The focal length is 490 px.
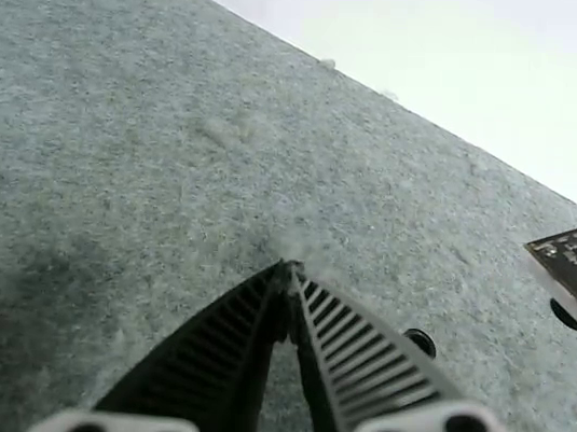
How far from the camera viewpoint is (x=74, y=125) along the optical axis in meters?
0.264

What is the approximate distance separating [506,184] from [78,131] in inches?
13.73

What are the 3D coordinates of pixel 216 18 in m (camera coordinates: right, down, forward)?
(-0.060, -0.164, 0.405)

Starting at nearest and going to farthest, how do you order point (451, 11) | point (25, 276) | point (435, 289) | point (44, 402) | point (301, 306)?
point (301, 306) < point (44, 402) < point (25, 276) < point (435, 289) < point (451, 11)

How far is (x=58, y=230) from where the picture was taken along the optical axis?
8.67 inches

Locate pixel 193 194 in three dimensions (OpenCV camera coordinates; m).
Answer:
(-0.052, -0.012, 0.267)

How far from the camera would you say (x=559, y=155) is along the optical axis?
439 millimetres

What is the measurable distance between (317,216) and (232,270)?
0.076 m

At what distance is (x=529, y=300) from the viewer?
332 mm

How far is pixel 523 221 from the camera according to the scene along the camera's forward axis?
0.401 meters

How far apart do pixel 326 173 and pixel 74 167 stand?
0.512ft

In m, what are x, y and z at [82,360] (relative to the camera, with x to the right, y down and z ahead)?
(-0.078, 0.055, 0.188)

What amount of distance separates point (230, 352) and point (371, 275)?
0.632ft

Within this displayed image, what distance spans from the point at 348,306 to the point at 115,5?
32.9cm

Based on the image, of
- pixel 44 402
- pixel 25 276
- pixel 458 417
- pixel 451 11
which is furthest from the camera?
pixel 451 11

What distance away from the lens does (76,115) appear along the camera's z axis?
0.884ft

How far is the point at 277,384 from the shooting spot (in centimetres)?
21.5

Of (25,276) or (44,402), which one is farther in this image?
(25,276)

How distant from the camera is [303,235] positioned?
0.282 meters

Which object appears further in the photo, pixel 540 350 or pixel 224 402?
pixel 540 350

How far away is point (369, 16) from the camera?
405mm

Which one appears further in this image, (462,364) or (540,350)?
(540,350)

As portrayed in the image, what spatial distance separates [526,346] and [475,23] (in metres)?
0.253
